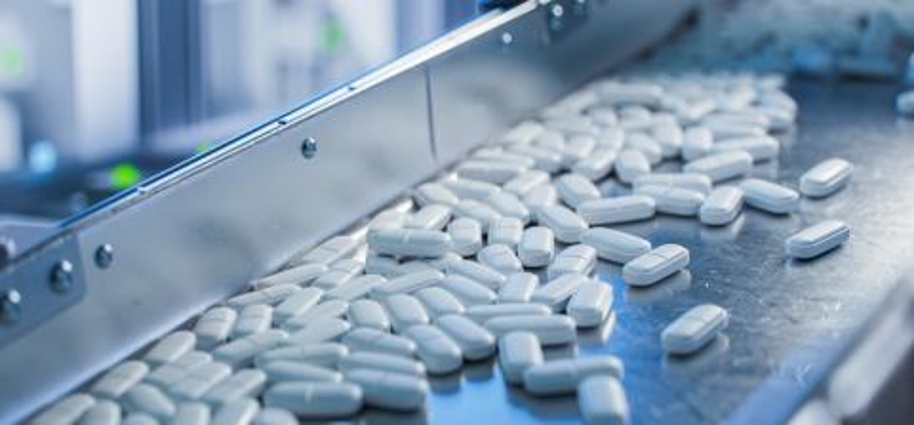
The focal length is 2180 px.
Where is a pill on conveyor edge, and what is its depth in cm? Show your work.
Location: (568, 374)
Endpoints: (524, 384), (621, 363)
Size in pixels = sqrt((621 - 524)^2 + (384 - 363)^2) = 99 px
Physical size: about 1.8 cm
Depth = focal length * physical size / size in pixels = 2180 * 1.8 / 99 = 39.6 cm
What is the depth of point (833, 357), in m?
0.408
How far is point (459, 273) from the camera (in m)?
0.450
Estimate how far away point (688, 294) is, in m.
0.443
